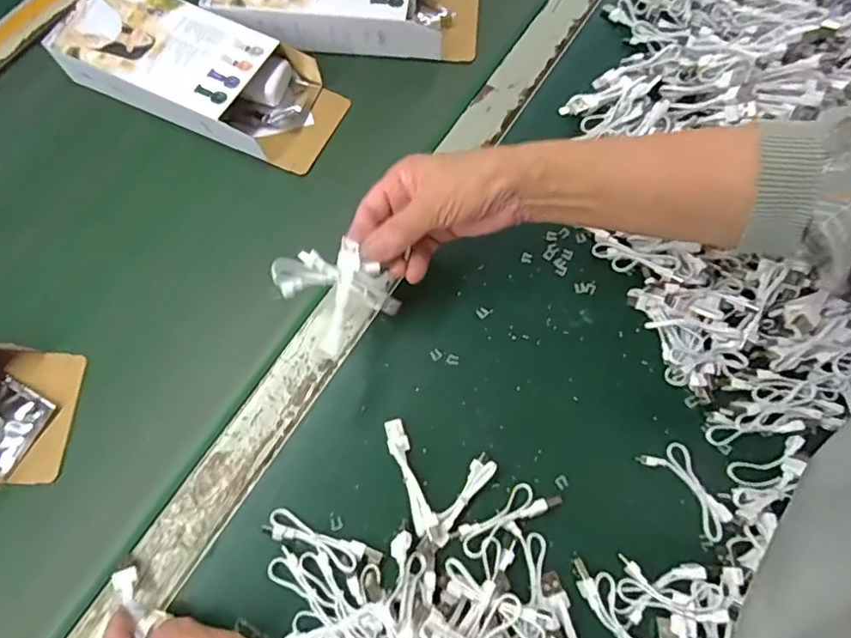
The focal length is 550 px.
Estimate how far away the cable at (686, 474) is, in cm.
38.3
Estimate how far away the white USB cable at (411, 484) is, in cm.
38.3
